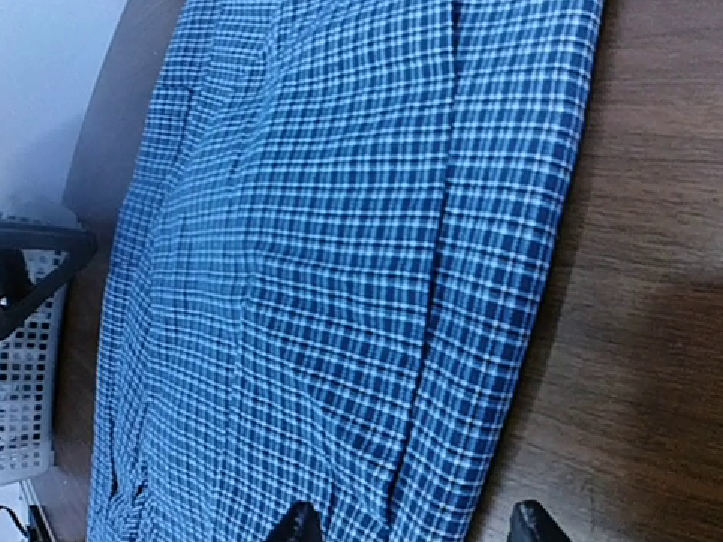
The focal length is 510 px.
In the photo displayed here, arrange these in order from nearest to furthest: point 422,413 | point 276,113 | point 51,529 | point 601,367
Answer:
point 601,367
point 422,413
point 276,113
point 51,529

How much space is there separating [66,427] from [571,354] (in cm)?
46.6

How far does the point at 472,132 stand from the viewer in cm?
14.3

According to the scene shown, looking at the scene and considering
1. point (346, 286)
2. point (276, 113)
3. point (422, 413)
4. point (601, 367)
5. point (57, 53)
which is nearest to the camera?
point (601, 367)

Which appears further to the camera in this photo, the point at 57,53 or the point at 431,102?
the point at 57,53

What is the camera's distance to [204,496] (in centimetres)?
20.1

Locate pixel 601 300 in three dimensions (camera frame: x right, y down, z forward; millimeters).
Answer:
(59, 8, 117)

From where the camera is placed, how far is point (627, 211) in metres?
0.115

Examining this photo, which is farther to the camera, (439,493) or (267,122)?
(267,122)

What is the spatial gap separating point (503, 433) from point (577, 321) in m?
0.036

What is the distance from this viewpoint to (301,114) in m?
0.188

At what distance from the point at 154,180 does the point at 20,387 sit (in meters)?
0.283

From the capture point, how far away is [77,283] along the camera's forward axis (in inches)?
17.02

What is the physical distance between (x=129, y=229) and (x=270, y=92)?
15.3 centimetres

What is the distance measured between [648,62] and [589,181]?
39 millimetres

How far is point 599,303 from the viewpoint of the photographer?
0.383ft

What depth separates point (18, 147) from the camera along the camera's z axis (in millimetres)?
548

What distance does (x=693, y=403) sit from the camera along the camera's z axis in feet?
0.315

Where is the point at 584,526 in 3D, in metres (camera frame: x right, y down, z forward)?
(0.055, 0.065, 0.108)

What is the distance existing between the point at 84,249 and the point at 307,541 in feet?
0.852

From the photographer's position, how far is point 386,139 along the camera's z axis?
160 millimetres

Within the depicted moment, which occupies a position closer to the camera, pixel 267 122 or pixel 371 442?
pixel 371 442

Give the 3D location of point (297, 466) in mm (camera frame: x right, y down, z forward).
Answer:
(-24, 69, 170)
